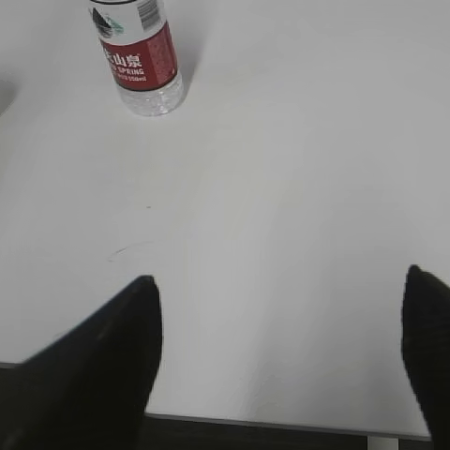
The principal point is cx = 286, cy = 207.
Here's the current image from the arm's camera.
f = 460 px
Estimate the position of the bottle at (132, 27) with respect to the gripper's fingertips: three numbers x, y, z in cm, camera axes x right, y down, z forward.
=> [-12.5, -17.4, 26.1]
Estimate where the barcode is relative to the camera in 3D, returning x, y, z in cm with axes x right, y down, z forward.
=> [-11.3, -16.0, 38.2]
